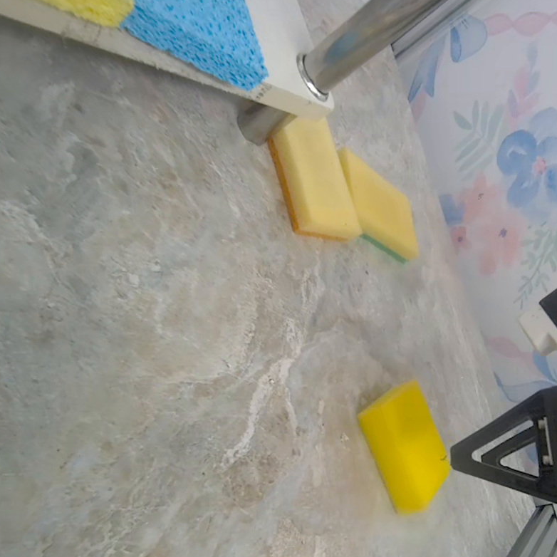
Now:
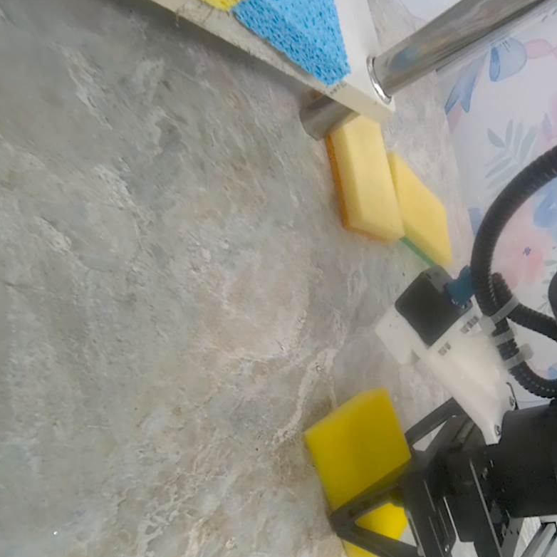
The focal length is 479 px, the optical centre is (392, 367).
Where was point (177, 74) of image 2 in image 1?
[91, 95]
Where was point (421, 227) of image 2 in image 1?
[381, 222]
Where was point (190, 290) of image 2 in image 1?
[117, 319]
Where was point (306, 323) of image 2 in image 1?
[255, 336]
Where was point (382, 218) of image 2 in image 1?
[335, 218]
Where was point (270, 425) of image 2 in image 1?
[217, 447]
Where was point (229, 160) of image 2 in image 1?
[156, 178]
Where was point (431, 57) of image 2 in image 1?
[365, 47]
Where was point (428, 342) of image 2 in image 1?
moved
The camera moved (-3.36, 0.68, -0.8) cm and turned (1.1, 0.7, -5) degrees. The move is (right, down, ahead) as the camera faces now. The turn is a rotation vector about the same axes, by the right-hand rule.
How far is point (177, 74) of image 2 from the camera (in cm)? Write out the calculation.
Same point in image 1: (91, 95)
Lens distortion: small, but non-square pixels can throw off triangulation
Depth ≈ 26.8 cm
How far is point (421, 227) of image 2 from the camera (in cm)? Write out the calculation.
Same point in image 1: (381, 222)
Lens distortion: small, but non-square pixels can throw off triangulation
Depth ≈ 48.2 cm
